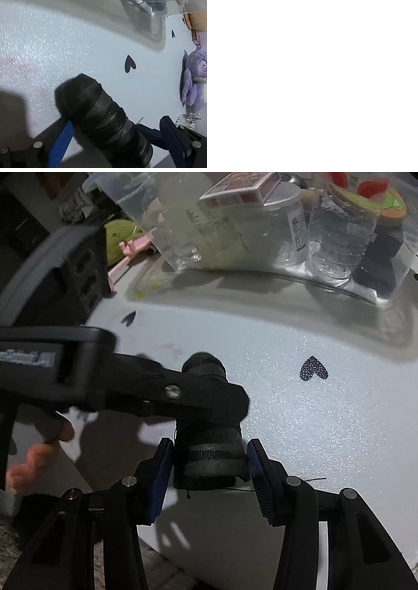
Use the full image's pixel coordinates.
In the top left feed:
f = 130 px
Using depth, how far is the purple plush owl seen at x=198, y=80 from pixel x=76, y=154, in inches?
14.1 inches
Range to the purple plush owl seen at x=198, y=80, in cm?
29.9 centimetres
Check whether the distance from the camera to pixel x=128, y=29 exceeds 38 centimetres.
no
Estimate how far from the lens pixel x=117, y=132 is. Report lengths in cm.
9.9 centimetres
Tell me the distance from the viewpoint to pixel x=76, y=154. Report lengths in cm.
12.7 centimetres
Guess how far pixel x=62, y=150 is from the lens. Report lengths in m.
0.084 metres
